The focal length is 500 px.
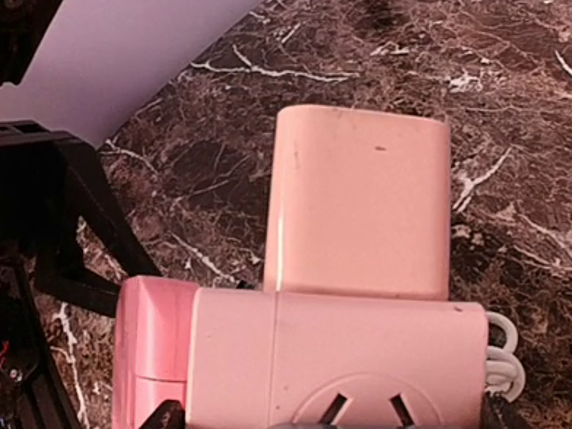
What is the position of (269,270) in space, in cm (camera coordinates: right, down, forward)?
(-0.4, 1.2, 10.5)

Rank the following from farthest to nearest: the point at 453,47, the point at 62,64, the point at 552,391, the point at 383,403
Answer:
the point at 62,64 → the point at 453,47 → the point at 552,391 → the point at 383,403

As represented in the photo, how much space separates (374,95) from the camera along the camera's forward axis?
46.8 centimetres

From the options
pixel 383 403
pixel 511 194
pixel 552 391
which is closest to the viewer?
pixel 383 403

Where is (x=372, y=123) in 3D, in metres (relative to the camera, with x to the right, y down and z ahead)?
(0.019, -0.020, 0.109)

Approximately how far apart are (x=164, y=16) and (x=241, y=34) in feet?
0.402

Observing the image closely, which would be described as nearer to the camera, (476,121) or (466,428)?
(466,428)

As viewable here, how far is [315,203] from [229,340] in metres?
0.034

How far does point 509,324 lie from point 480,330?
0.214m

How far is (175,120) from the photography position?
607mm

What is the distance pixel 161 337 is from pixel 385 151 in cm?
6.7

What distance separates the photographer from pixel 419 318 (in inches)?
3.68

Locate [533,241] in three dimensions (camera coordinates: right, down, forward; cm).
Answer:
(16.6, 2.0, 30.9)

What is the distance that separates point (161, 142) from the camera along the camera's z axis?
593 millimetres

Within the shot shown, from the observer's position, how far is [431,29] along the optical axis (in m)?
0.488

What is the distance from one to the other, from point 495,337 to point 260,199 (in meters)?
0.243

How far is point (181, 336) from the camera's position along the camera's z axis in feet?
0.372

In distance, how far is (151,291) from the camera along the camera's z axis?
0.117 m

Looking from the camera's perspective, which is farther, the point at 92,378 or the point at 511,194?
the point at 92,378

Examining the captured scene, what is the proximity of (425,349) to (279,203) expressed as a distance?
0.043 metres

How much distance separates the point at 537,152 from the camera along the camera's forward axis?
1.132ft

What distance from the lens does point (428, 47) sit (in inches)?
18.66
